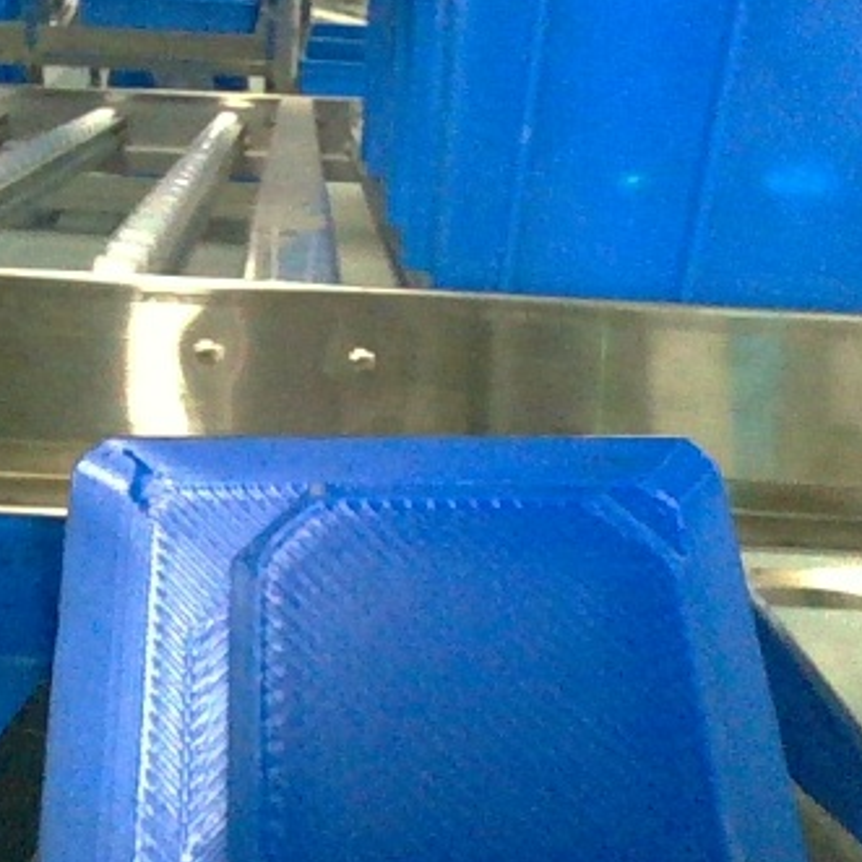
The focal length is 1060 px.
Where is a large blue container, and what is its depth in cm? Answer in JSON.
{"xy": [412, 751], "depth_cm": 6.0}
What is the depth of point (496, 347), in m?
0.386
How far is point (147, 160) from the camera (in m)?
1.258
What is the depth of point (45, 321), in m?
0.384
